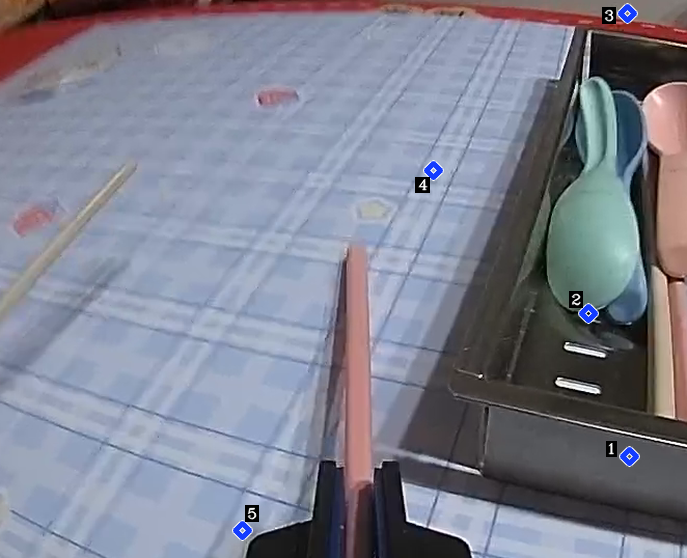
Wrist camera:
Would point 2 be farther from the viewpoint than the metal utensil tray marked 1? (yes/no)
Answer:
Yes.
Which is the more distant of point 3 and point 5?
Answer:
point 3
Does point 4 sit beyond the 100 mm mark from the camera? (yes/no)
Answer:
Yes.
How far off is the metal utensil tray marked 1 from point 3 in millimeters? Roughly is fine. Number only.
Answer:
1190
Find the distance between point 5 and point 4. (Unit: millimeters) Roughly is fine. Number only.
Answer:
189
